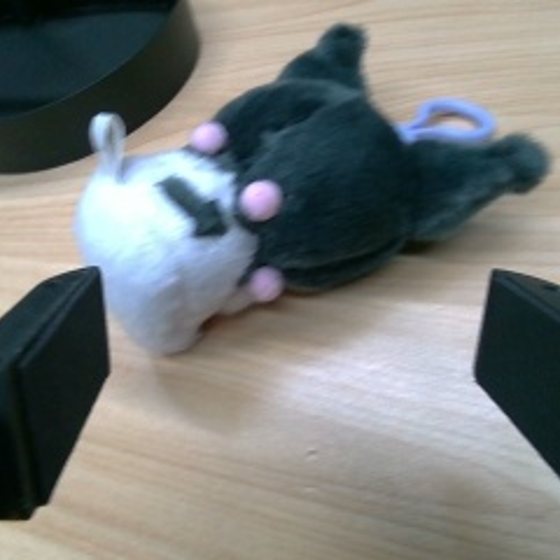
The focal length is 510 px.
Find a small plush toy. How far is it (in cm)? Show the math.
Pixel: (243, 215)
Edges: (265, 84), (346, 281)
Apparent size = √((346 − 265)² + (281 − 84)²) = 213 px
True size ≈ 6.2 cm
Distance from the camera = focal length × true size ÷ apparent size = 510 × 6.2 ÷ 213 = 14.8 cm
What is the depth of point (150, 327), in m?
0.14
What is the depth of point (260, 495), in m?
0.13
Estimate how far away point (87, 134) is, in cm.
22.9
